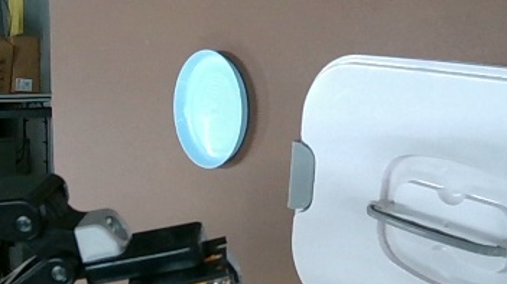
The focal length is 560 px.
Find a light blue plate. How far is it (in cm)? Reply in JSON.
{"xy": [211, 95], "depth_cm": 85.3}
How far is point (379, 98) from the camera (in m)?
0.46
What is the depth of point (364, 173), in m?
0.47
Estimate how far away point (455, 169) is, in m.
0.41
